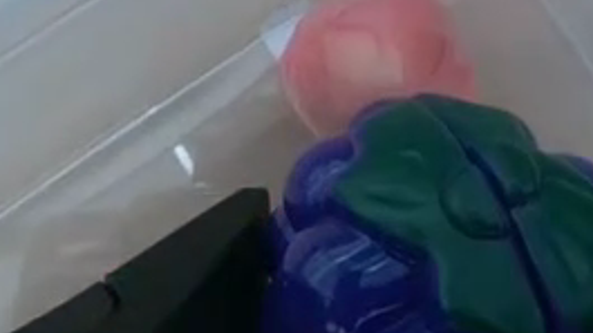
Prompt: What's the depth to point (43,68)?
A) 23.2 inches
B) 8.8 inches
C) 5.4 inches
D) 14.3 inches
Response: C) 5.4 inches

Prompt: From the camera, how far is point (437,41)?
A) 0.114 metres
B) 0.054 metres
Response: A) 0.114 metres

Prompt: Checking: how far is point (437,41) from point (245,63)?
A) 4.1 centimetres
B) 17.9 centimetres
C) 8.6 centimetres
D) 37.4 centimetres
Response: A) 4.1 centimetres

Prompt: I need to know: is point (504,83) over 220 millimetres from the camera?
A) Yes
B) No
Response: B) No

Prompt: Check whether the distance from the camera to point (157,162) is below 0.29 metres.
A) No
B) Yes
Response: B) Yes

